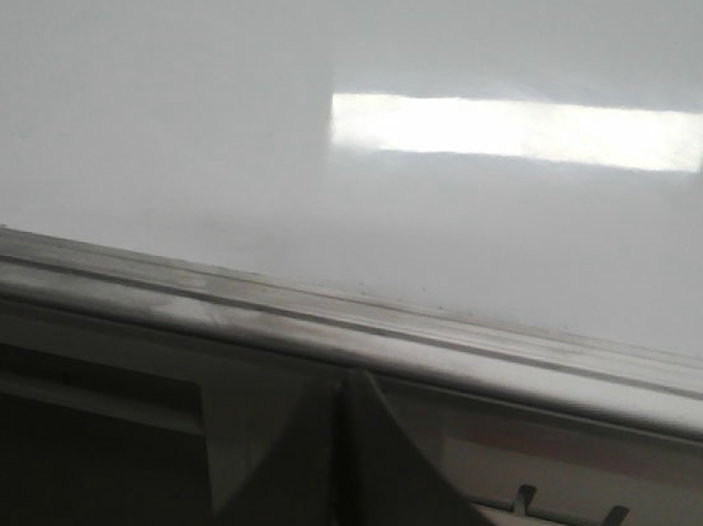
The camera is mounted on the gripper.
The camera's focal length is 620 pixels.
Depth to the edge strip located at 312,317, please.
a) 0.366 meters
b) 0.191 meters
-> b
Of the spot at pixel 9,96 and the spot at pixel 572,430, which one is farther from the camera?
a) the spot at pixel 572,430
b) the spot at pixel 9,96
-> b
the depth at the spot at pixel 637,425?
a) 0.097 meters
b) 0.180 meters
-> b
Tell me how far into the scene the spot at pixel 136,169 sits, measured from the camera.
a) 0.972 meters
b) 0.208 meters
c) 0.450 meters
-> b
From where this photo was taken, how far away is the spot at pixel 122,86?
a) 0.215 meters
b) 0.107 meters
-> a
